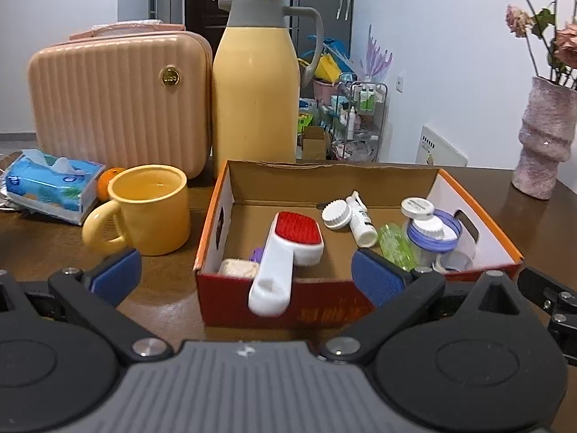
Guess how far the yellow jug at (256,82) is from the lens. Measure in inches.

18 in.

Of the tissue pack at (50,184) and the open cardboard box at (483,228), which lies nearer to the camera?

The open cardboard box.

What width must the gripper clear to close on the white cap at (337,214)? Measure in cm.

4 cm.

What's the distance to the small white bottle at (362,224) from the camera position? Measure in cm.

39 cm.

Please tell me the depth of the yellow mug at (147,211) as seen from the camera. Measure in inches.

14 in.

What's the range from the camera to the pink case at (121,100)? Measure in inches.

18 in.

